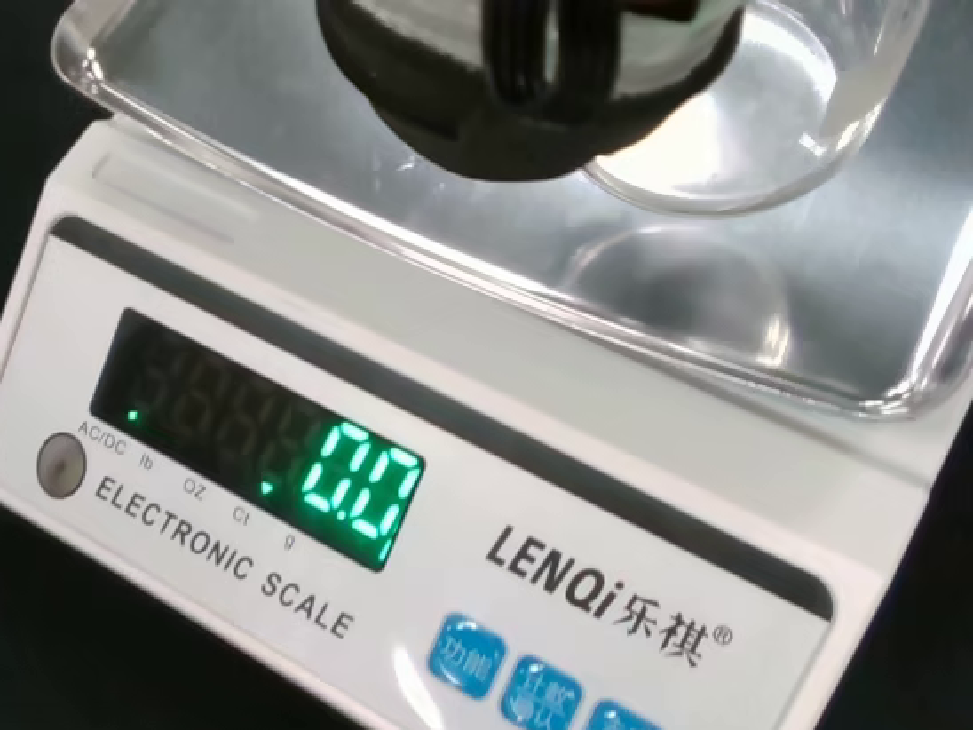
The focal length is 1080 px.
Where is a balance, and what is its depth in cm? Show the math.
Position in the image: (379, 409)
Edge pixels: (9, 299), (919, 516)
Size in the image = √((919 − 9)² + (516 − 299)²) = 936 px
Real size ≈ 18.9 cm
Depth = focal length × real size / size in the image = 1080 × 18.9 / 936 = 21.8 cm
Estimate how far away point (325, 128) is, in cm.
21.1
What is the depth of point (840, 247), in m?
0.19
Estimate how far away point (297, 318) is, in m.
0.22
